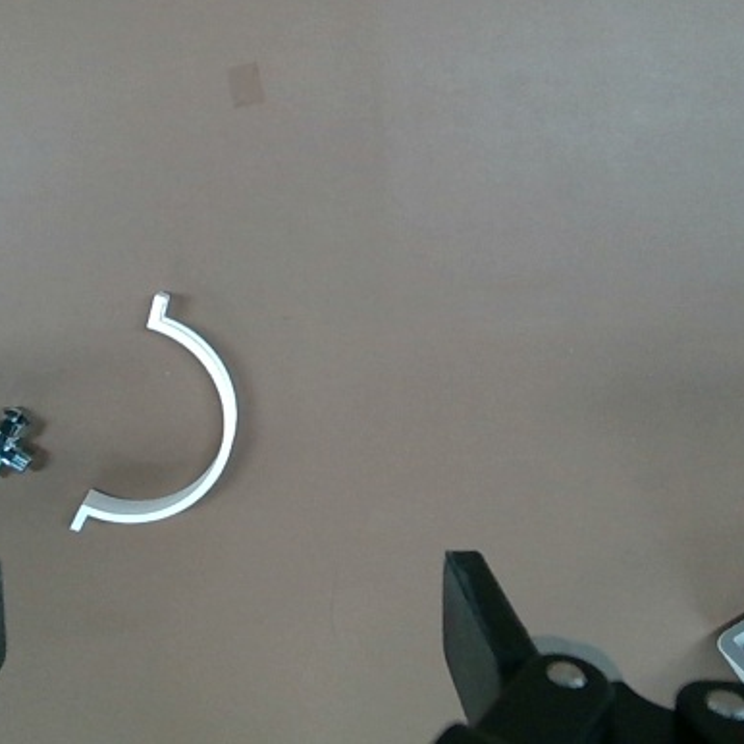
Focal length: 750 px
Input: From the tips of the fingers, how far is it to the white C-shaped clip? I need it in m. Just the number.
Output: 0.435
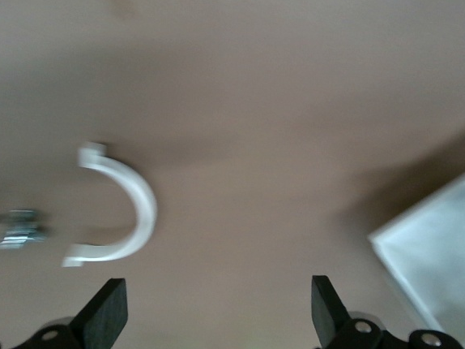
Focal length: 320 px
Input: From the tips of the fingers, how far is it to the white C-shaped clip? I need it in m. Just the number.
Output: 0.290
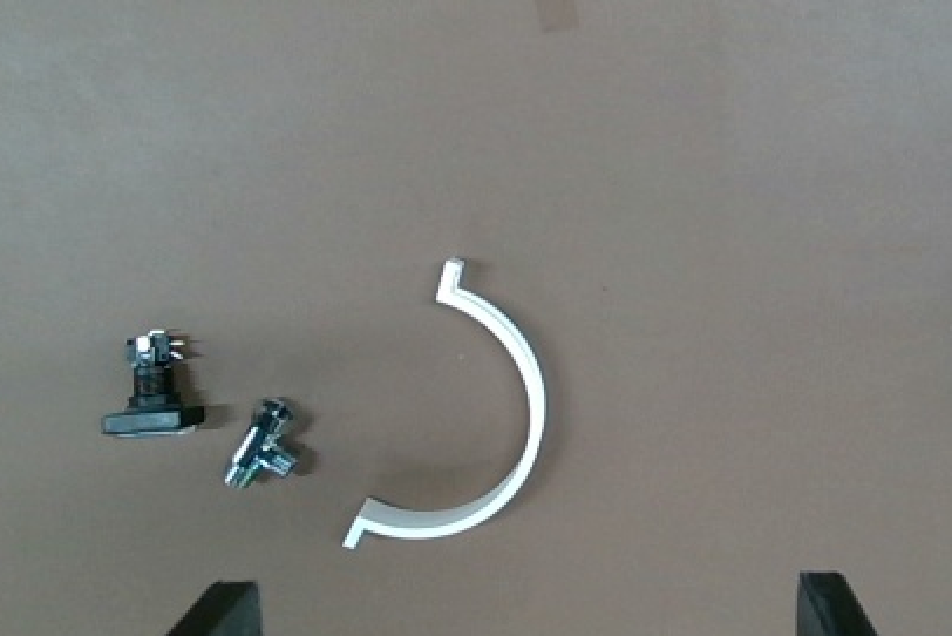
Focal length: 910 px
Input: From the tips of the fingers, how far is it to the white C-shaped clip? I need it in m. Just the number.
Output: 0.435
